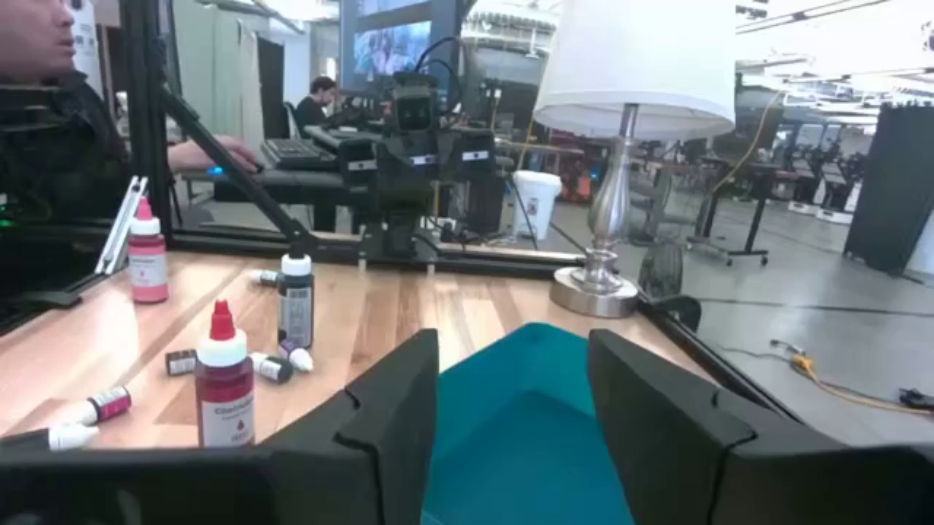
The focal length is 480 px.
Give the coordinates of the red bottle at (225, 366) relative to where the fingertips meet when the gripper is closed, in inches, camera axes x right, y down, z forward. (-6.3, 1.8, 7.2)
